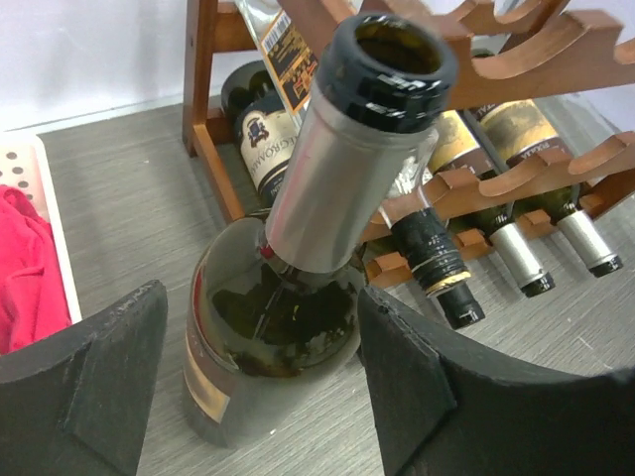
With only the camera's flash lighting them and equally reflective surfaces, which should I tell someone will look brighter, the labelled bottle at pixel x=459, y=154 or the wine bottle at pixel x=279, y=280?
The wine bottle

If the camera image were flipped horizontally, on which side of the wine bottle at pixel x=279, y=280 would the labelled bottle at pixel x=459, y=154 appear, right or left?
Left

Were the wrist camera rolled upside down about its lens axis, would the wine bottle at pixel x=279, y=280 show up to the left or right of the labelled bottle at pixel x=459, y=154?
Right

